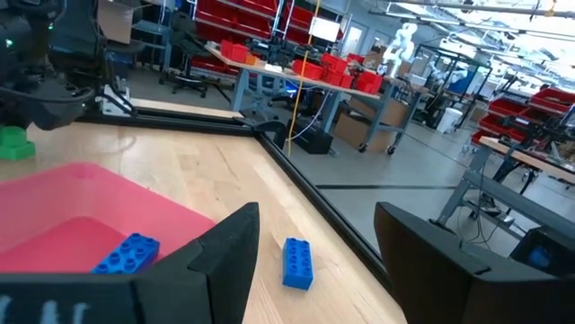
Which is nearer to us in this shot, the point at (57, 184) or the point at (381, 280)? the point at (57, 184)
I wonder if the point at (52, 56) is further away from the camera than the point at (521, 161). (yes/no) no
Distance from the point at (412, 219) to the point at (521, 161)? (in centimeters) 258.8 centimetres
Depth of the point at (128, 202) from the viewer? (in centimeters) 31.8 centimetres
